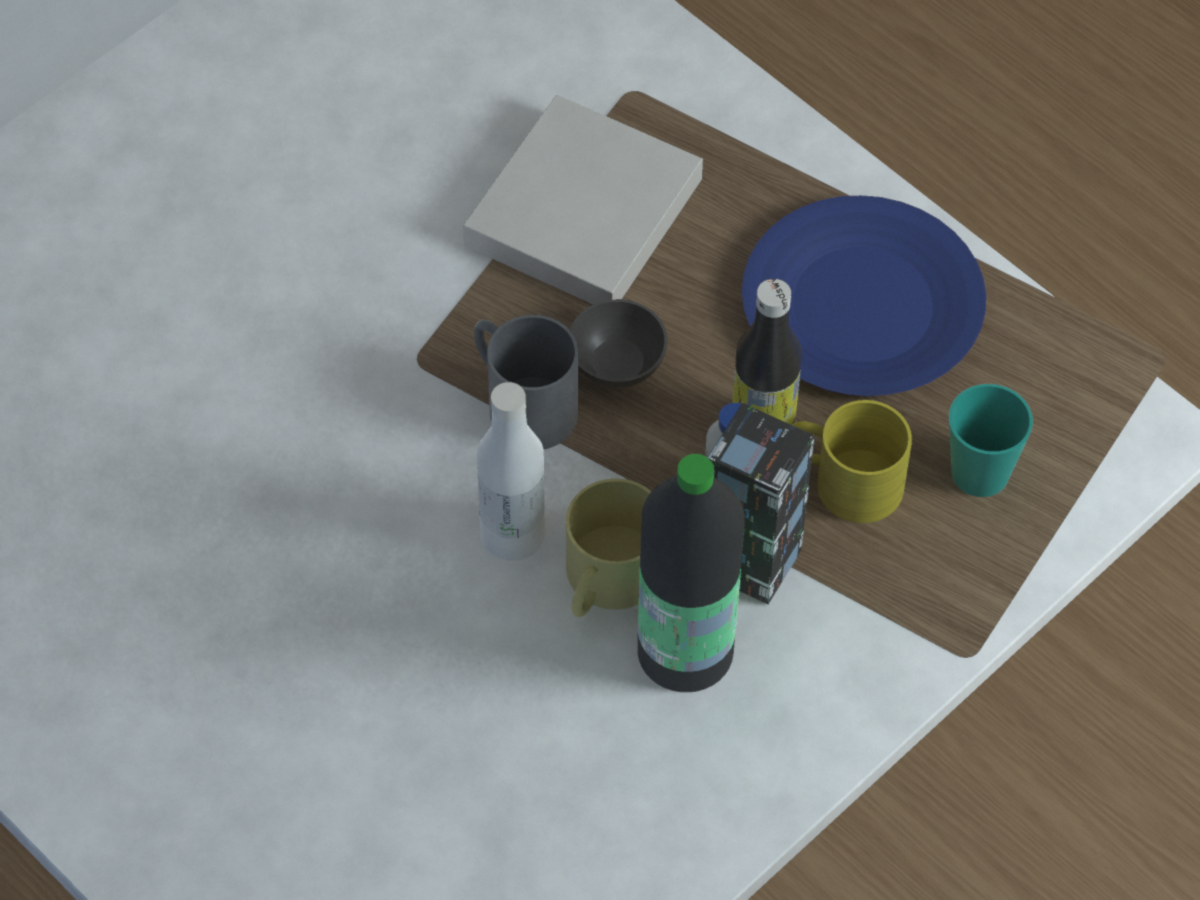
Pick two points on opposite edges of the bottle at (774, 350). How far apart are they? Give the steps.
True size ~ 5.9 cm
Endpoints: (736, 347), (801, 353)
Size in the image = sqrt((801 - 736)**2 + (353 - 347)**2) = 65 px
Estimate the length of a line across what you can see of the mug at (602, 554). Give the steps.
True size ~ 11.7 cm
Endpoints: (597, 606), (611, 479)
Size in the image = sqrt((611 - 597)**2 + (606 - 479)**2) = 128 px
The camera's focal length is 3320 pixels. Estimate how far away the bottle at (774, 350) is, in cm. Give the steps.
Distance from the camera = focal length * true size / size in the image = 3320 * 5.9 / 65 = 301.4 cm
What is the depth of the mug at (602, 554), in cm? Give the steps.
Distance from the camera = focal length * true size / size in the image = 3320 * 11.7 / 128 = 303.5 cm
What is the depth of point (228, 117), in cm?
333.9
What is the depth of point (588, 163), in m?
3.266
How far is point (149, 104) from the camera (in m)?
3.347
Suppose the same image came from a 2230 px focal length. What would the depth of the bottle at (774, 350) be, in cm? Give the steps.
Distance from the camera = focal length * true size / size in the image = 2230 * 5.9 / 65 = 202.4 cm
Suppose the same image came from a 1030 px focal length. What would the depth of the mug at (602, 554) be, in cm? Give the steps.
Distance from the camera = focal length * true size / size in the image = 1030 * 11.7 / 128 = 94.1 cm
